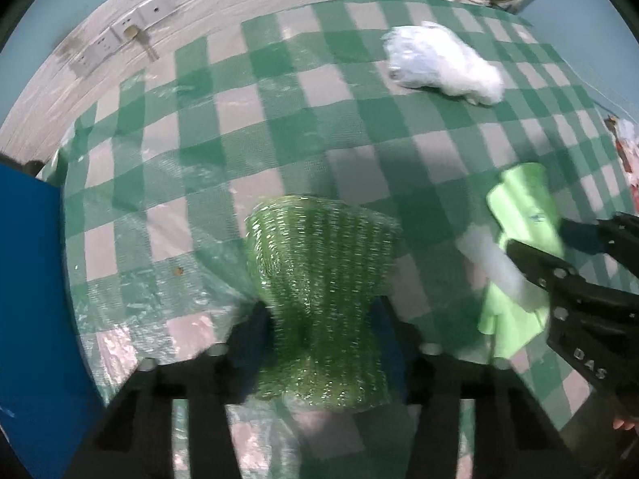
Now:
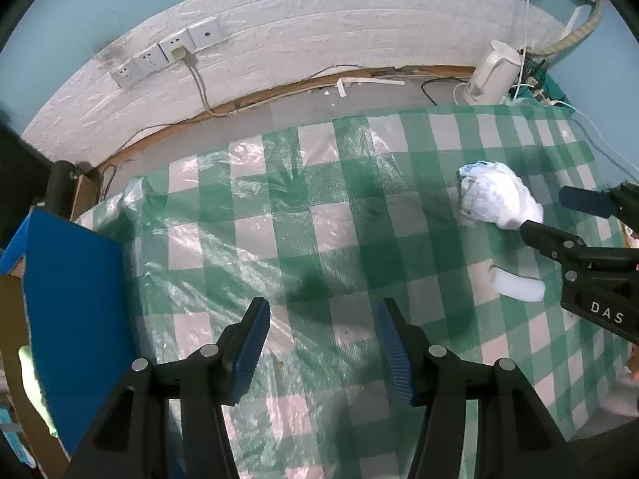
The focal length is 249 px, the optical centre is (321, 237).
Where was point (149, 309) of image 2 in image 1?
[69, 235]
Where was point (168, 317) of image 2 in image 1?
[81, 236]
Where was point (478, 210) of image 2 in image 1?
[409, 67]
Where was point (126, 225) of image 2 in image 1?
[63, 168]
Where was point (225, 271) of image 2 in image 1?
[131, 176]
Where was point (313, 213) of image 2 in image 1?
[217, 101]
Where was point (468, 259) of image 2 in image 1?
[413, 129]
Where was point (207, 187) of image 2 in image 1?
[125, 107]
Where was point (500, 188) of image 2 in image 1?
[429, 38]
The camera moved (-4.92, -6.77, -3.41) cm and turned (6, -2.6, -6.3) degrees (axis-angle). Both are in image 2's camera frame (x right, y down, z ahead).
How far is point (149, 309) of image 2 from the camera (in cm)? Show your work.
In image 1: (69, 235)
Lens distortion: too large to triangulate
Depth: about 15.7 cm
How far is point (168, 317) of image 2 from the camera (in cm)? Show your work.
In image 1: (81, 236)
Lens distortion: too large to triangulate
Depth: about 15.8 cm
